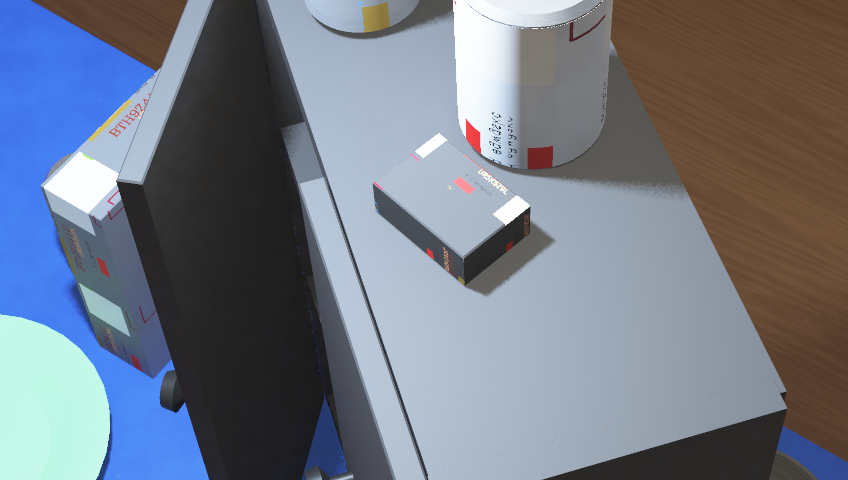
Operator: Is it more than 140 cm from the camera to the spot at pixel (123, 10)? Write 1 for yes and 0 for no.
Robot: 1
Operator: between the spot at pixel (10, 392) and the box at (452, 208) which is further from camera
Robot: spot at pixel (10, 392)
Operator: the depth at the spot at pixel (390, 349)? Give it in cm.
Robot: 77.0
Operator: what depth is the spot at pixel (439, 210) at
Give it in cm.
Robot: 78.7
Operator: The spot at pixel (680, 234) or the spot at pixel (15, 435), farther from camera?
Robot: spot at pixel (15, 435)
Operator: What's the camera depth reading for the spot at pixel (328, 337)? Give it in cm.
Robot: 90.6
Operator: What's the straight distance from the spot at pixel (15, 435) over to the box at (452, 208)? Give it in cm.
Robot: 67.6
